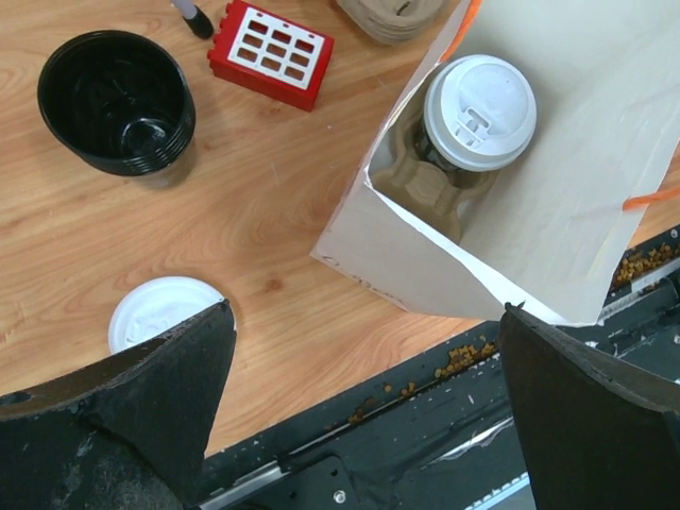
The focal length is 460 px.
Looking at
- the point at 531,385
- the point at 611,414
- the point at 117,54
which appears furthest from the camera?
the point at 117,54

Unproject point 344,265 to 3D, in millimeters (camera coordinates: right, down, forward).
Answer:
(4, 8, 365)

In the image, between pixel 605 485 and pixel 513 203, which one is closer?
pixel 605 485

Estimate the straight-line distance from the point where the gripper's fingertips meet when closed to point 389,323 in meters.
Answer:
0.29

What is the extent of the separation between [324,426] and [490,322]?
0.642 feet

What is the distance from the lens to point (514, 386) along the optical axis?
12.9cm

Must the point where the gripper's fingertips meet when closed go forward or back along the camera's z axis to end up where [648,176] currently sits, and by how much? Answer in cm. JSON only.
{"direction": "forward", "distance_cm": 4.7}

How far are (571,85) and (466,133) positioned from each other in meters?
0.09

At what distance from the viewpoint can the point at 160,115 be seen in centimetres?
38.9

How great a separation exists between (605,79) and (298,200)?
0.878 ft

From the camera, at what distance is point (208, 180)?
1.403 ft

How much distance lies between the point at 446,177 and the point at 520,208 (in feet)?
0.37

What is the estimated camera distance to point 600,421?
0.08 meters

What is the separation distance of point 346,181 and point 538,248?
223 mm

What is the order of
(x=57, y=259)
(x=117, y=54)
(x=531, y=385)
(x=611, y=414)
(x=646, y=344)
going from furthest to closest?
(x=646, y=344), (x=57, y=259), (x=117, y=54), (x=531, y=385), (x=611, y=414)

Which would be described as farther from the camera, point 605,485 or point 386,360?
point 386,360

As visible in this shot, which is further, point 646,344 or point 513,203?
point 646,344

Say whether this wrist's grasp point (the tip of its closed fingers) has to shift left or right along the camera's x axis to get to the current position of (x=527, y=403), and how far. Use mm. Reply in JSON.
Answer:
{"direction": "right", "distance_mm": 41}

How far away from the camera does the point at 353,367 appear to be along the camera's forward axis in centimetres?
42.7

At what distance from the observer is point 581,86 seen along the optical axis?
327mm

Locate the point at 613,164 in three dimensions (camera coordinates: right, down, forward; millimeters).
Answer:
(143, -48, 230)

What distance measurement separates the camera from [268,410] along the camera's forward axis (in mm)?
413

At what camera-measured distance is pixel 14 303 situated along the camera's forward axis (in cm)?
39.4

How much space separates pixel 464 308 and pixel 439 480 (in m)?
0.26

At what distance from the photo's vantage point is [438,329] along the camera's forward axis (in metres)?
0.44

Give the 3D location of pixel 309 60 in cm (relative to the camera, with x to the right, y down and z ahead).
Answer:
(-2.7, -17.7, 42.1)

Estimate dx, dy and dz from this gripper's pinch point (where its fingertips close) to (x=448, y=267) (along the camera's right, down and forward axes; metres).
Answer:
(0.037, -0.014, 0.041)
